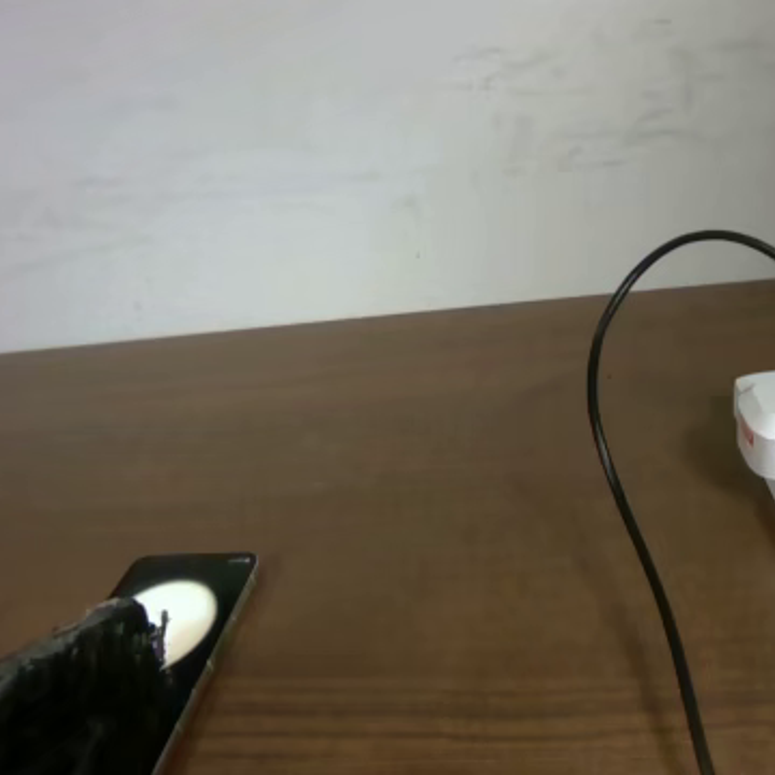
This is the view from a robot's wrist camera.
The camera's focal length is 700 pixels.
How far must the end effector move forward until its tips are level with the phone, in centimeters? 19.7
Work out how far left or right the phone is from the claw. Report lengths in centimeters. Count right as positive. -15.0
